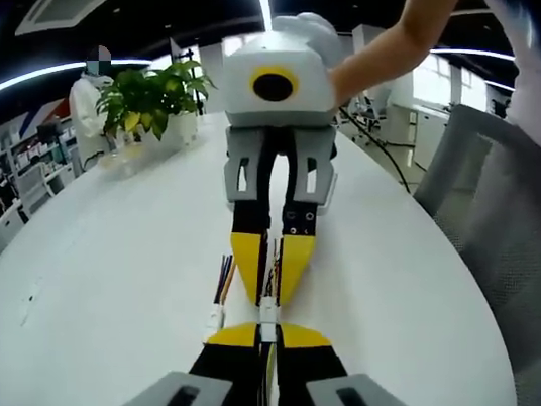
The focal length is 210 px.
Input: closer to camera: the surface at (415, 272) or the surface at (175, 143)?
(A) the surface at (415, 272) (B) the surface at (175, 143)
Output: A
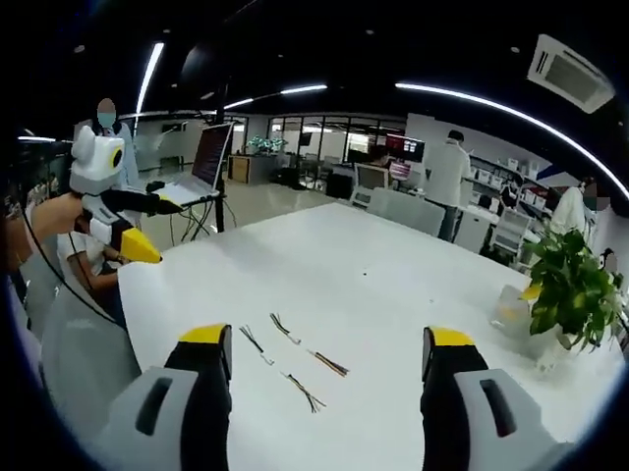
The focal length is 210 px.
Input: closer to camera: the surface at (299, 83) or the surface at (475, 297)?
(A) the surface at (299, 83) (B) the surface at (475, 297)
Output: B
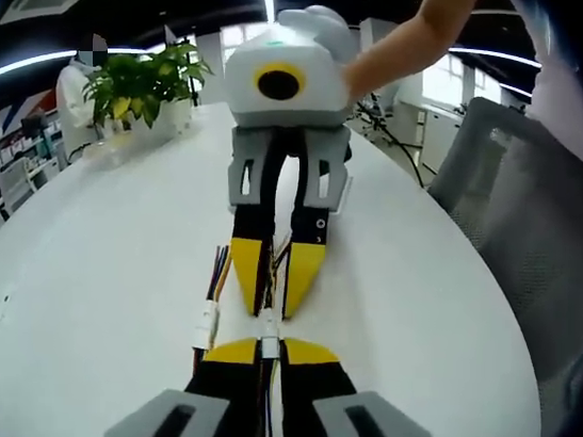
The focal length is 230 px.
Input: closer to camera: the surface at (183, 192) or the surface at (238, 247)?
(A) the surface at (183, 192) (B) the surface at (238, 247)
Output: B
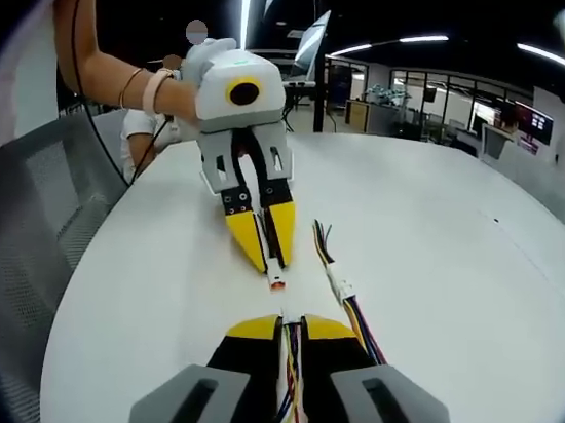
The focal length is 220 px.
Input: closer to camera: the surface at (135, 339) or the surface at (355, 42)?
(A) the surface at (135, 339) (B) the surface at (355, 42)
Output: A
